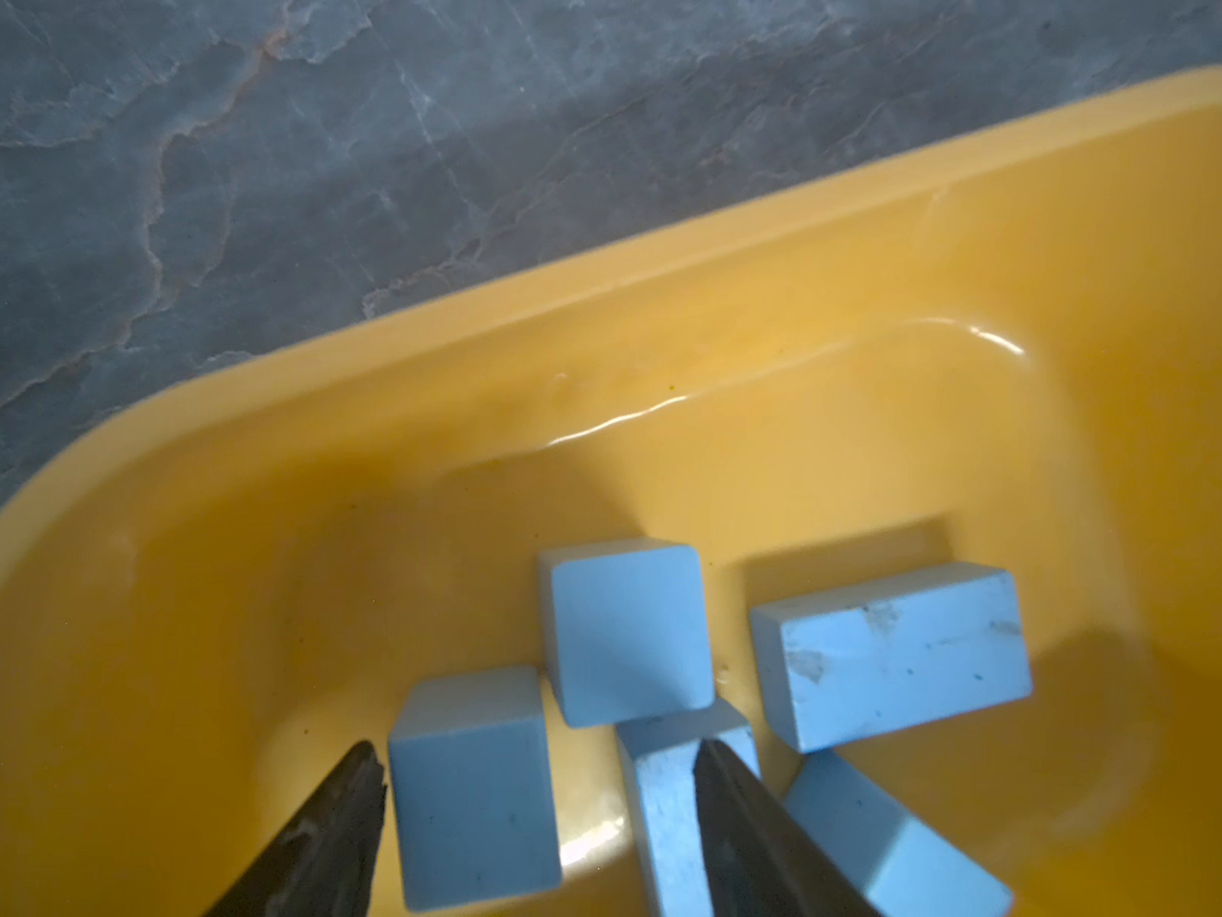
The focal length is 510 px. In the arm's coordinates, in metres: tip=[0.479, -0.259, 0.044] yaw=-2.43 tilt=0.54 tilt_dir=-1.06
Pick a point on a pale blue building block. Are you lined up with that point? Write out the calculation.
Pale blue building block: pixel (900, 864)
Spot straight below the gripper: (537, 750)
Error right in the picture ≈ 0.073 m
Error up in the picture ≈ -0.024 m
Picture right, in the arm's axes = (cos(yaw), sin(yaw)) = (cos(-2.43), sin(-2.43)) = (-0.757, -0.653)
Picture up, in the arm's axes = (-sin(yaw), cos(yaw)) = (0.653, -0.757)
Move = error right × picture right + error up × picture up = 0.073 × (-0.757, -0.653) + (-0.024) × (0.653, -0.757) = (-0.071, -0.030) m
Goal = tip + move = (0.479, -0.259) + (-0.071, -0.030) = (0.408, -0.289) m
Length of the move = √((-0.071)² + (-0.030)²) = 0.077 m
Lined up (within 0.02 m)? 0.077 ≥ 0.02, so no
